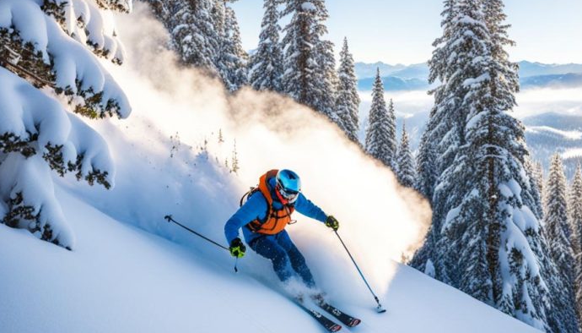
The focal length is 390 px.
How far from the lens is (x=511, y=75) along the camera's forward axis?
45.5 feet

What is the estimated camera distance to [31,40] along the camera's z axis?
14.8 ft

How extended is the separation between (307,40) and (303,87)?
3039 millimetres

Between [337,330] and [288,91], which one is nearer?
[337,330]

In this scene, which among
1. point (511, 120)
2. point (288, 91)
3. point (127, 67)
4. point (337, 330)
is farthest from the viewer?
point (288, 91)

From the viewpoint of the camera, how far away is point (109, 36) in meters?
6.01

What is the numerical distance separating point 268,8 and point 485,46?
20.8 meters

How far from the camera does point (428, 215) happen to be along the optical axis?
22.8m

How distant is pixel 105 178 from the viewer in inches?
200

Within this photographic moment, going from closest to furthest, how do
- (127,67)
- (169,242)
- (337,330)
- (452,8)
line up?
1. (337,330)
2. (169,242)
3. (452,8)
4. (127,67)

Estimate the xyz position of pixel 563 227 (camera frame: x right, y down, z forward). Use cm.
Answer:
(2118, 478, 2788)

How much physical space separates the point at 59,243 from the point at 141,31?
22813 mm

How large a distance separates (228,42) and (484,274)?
1198 inches

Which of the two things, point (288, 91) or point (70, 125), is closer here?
point (70, 125)

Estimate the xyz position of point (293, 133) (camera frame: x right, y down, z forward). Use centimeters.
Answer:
(22, -189, 2225)

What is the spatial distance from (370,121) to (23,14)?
3200 cm

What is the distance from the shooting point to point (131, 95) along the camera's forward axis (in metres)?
15.8

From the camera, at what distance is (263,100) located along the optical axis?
28.9m

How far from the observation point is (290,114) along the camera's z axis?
25.3m

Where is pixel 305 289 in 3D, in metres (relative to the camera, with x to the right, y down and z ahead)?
(0.30, 2.19, 7.03)

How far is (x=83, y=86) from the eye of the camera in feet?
16.4

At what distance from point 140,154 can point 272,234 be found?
15.5ft
